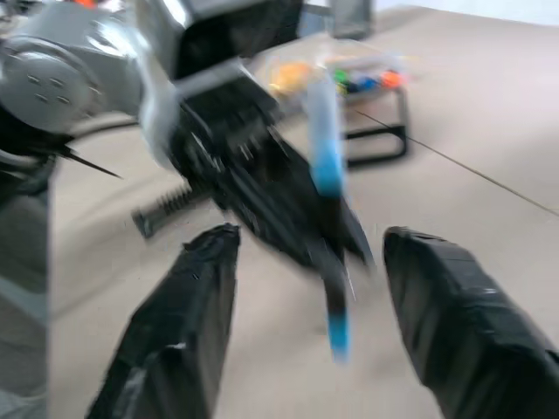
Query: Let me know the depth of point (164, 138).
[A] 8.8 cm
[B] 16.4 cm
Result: B
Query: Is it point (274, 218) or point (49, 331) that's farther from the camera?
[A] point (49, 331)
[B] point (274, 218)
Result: A
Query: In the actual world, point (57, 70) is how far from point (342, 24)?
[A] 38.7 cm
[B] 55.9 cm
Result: B
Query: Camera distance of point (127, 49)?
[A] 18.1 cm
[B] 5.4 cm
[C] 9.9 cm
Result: A
